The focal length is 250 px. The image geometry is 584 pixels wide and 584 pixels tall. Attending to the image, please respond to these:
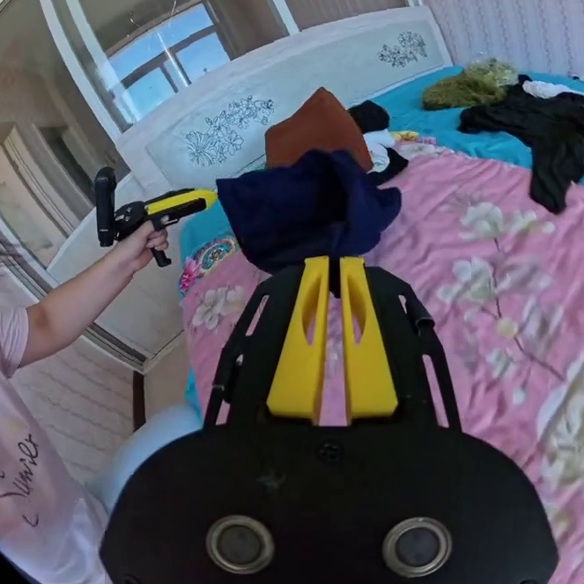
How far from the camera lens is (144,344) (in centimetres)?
140.4

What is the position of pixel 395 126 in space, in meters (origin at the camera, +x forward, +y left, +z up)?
(0.652, -0.335, 0.553)

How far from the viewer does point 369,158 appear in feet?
1.504

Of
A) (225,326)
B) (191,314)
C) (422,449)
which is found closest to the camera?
(422,449)

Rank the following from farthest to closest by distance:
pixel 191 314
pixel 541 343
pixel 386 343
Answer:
pixel 191 314 > pixel 541 343 > pixel 386 343

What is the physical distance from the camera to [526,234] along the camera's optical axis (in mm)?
242

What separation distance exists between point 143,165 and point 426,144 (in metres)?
0.987

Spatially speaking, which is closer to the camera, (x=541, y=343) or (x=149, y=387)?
(x=541, y=343)

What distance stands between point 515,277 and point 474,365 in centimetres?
13.5

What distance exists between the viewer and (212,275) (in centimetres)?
60.8

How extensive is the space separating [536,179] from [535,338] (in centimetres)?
31.3

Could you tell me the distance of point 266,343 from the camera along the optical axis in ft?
0.263

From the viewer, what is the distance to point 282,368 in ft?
0.239

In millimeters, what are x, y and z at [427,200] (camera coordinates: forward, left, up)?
(383, -246, 165)

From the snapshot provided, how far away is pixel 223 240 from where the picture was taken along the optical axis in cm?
71.6

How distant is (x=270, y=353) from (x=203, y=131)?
1004 mm

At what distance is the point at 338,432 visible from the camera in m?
0.051

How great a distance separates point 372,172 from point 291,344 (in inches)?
21.24

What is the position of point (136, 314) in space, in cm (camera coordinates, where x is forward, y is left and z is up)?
(127.8, 88.5, -14.4)

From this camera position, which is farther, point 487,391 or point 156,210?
point 156,210

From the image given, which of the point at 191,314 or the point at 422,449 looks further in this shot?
the point at 191,314

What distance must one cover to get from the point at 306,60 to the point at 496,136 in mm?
817

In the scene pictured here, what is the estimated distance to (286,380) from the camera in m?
0.070
